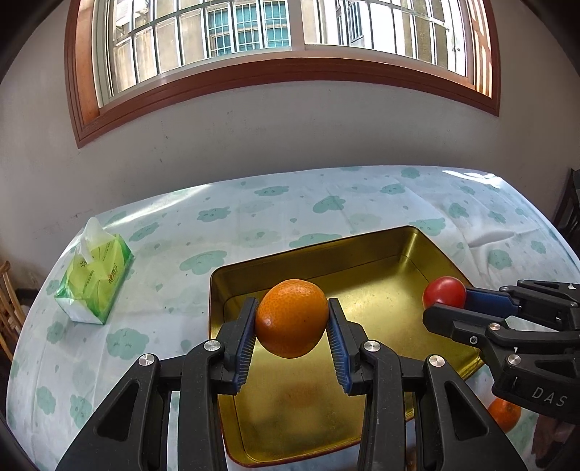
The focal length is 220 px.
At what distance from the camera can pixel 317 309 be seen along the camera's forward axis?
100 millimetres

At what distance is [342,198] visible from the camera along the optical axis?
39.3cm

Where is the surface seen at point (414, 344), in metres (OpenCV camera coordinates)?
(0.119, 0.096, 0.177)

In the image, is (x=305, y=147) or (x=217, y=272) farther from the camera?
(x=305, y=147)

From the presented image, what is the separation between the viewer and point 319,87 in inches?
18.28

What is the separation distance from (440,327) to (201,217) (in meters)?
0.385

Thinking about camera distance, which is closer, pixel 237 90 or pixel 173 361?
pixel 173 361

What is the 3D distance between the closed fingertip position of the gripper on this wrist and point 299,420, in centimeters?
10.4

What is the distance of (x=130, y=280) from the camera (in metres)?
0.266

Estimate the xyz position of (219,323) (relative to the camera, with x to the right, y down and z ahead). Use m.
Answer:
(-0.064, 0.069, 0.182)

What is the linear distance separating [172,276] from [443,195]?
526 millimetres

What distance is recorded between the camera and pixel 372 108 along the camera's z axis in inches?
19.76

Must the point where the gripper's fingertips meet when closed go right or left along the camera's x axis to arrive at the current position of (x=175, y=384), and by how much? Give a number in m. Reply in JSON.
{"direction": "left", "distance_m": 0.042}

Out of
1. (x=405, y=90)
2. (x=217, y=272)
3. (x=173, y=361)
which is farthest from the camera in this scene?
(x=405, y=90)

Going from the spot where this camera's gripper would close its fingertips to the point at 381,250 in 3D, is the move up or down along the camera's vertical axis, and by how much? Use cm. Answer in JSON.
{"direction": "up", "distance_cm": 2.9}

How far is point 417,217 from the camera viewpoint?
1.104 ft

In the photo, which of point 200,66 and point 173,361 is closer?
point 173,361

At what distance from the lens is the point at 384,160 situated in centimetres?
59.8

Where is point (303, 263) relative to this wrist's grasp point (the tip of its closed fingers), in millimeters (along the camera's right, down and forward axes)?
(14, -15, 106)

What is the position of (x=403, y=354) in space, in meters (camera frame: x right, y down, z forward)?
(0.105, 0.102, 0.171)

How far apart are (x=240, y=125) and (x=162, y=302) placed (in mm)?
476

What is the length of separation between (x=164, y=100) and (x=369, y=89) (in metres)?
0.552

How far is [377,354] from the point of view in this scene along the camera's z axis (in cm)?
7.2

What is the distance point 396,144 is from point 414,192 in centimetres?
26.7

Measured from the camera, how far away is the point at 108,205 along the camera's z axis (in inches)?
23.39

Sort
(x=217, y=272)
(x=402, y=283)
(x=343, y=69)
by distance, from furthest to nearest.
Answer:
(x=343, y=69), (x=402, y=283), (x=217, y=272)
